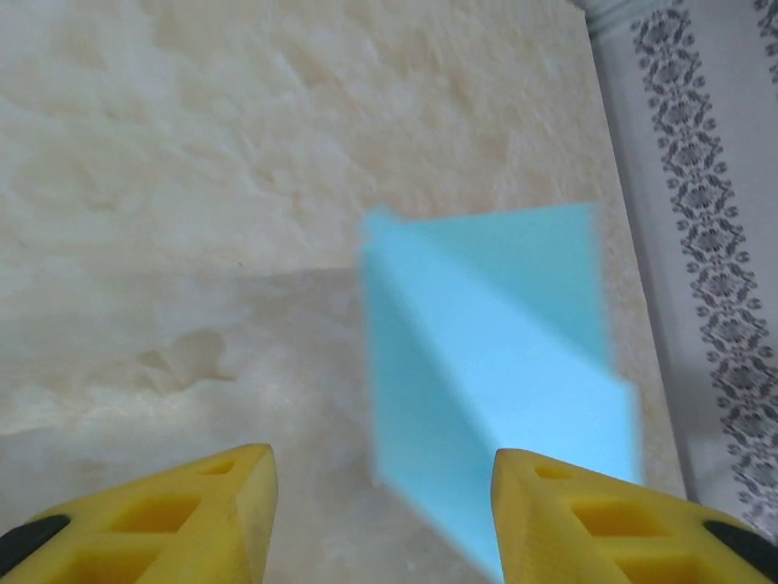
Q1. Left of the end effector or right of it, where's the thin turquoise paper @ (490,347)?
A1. right

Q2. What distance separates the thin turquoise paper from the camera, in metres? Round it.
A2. 0.16

